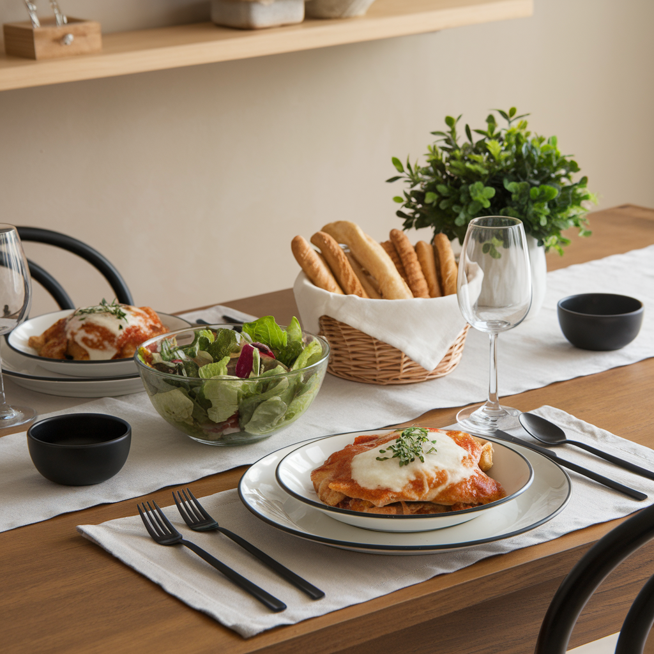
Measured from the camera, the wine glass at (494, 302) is 1244 millimetres away.
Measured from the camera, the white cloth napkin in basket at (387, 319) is 1361 millimetres away.
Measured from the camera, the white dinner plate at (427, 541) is 1016 millimetres away.
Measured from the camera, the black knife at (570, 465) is 1158 millimetres away.
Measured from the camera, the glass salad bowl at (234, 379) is 1182 millimetres away.
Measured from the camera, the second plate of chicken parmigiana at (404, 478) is 1028 millimetres away.
